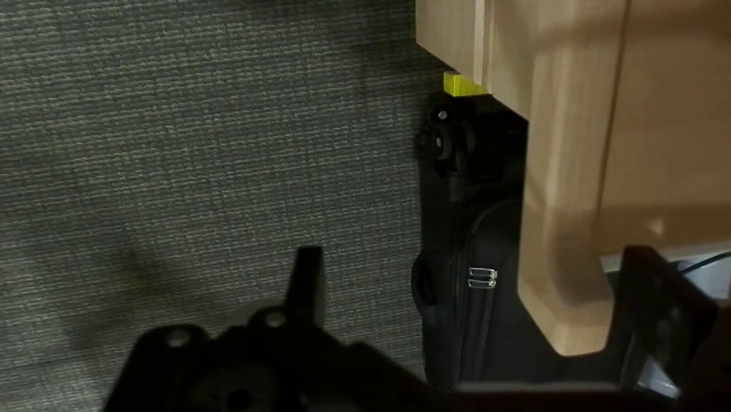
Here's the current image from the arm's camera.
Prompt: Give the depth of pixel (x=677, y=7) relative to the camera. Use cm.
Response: 15.6 centimetres

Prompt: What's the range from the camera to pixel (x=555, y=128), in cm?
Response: 16.6 centimetres

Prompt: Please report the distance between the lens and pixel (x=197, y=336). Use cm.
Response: 10.9 centimetres

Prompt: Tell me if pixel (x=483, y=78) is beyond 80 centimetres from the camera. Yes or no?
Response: no

